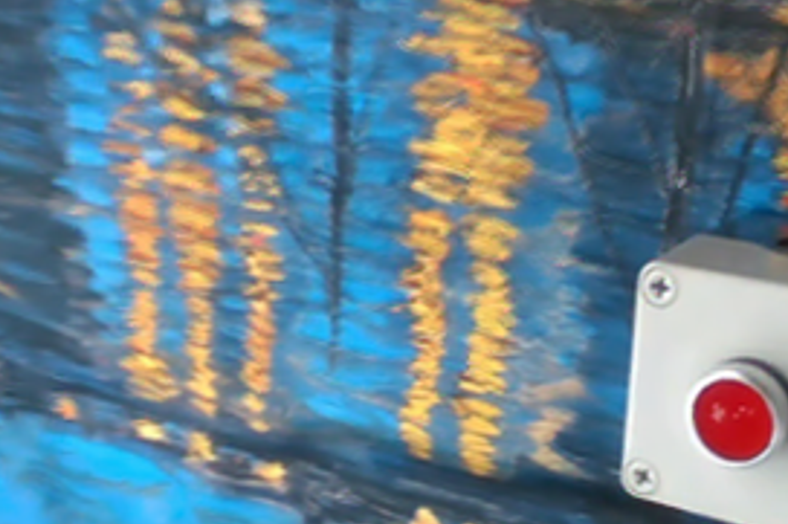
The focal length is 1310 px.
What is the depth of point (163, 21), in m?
0.55
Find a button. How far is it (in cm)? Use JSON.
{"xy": [740, 395], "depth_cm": 36.1}
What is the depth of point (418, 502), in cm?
55.3
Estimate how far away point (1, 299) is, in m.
0.65
